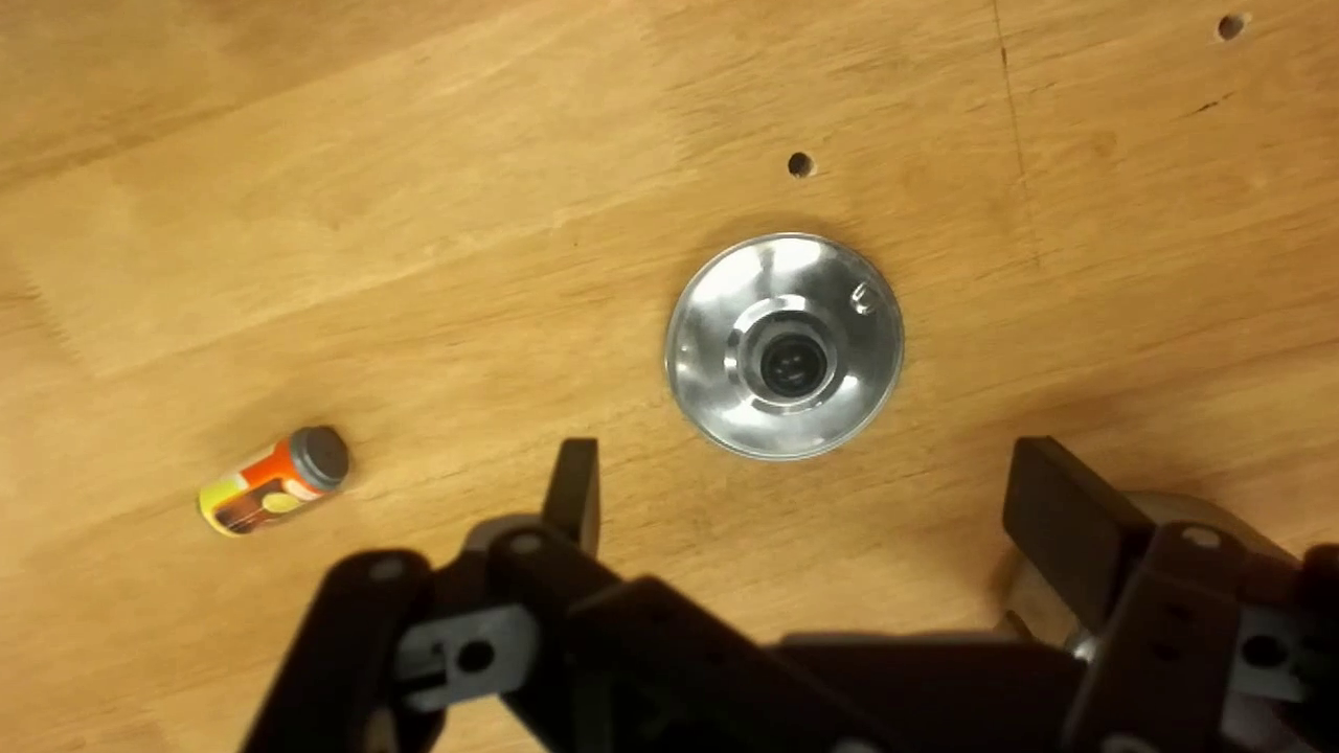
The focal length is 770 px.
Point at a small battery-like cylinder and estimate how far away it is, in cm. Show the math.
Position in the image: (295, 472)
Opposite edges: (259, 455), (293, 511)
Apparent size = sqrt((293 - 259)**2 + (511 - 455)**2) = 66 px
Physical size ~ 2.7 cm
Distance from the camera = focal length * physical size / apparent size = 770 * 2.7 / 66 = 31.5 cm
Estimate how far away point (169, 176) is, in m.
0.296
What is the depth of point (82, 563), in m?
0.355
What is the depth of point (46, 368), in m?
0.323
